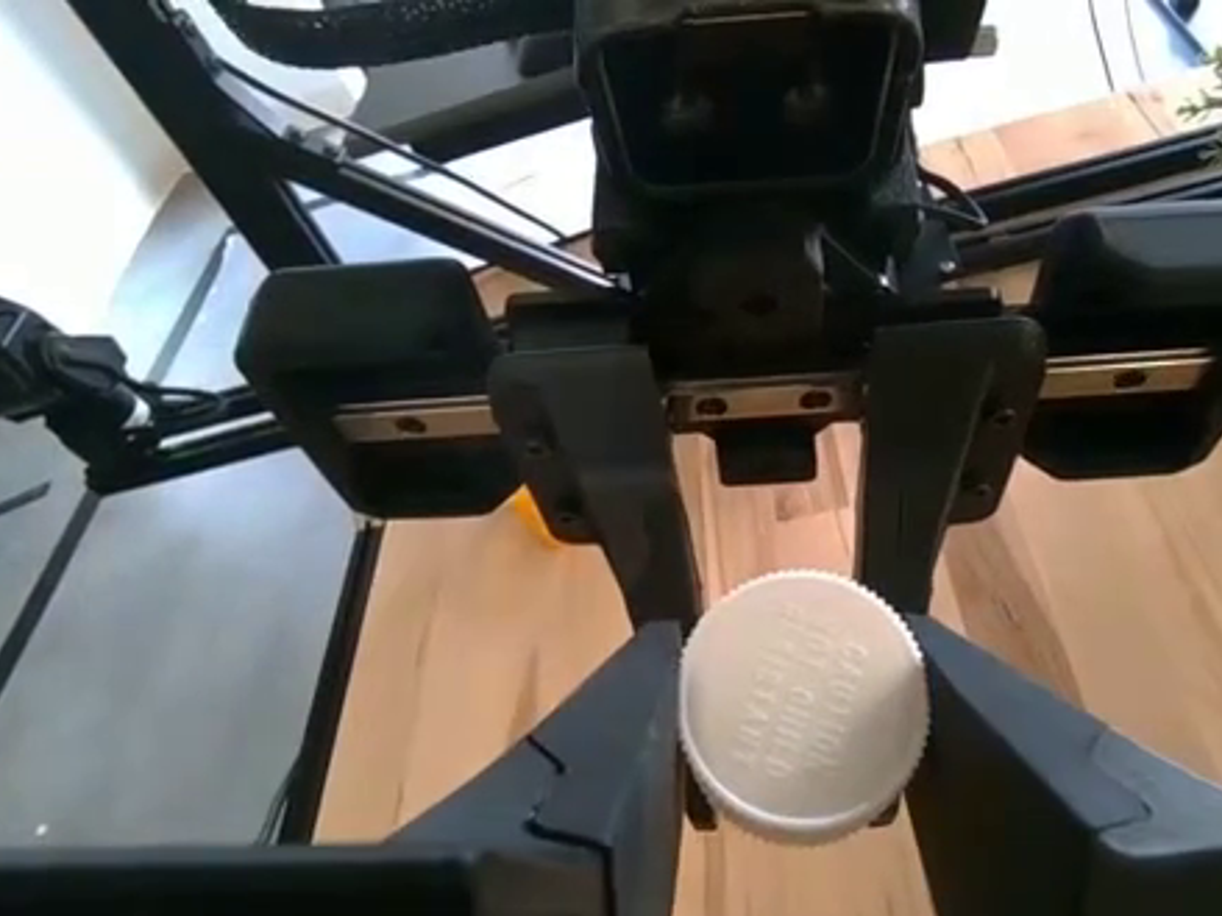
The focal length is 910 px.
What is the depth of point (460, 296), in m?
0.153
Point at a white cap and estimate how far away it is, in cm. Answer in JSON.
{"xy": [800, 655], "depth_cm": 9.6}
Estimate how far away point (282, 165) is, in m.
0.538
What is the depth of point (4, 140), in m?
2.658
